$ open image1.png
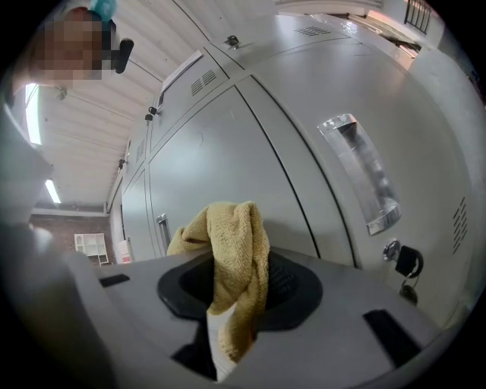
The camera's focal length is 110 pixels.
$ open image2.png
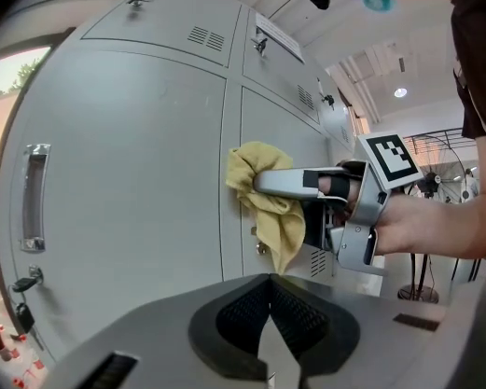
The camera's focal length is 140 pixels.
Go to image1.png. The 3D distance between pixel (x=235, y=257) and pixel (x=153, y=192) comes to 9.6 inches.
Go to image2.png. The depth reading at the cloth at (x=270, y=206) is 6.6 inches.
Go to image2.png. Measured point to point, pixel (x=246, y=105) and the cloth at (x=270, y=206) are 7.1 inches apart.
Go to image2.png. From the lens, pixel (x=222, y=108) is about 7.9 inches away.
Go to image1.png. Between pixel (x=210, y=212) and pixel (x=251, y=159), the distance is 2.8 inches.
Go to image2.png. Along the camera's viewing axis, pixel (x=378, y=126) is 124.4 inches out.
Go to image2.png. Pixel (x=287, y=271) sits 8.9 inches from the camera.
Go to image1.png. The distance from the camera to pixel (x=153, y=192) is 8.4 inches.
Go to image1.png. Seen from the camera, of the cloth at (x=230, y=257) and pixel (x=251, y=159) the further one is pixel (x=251, y=159).
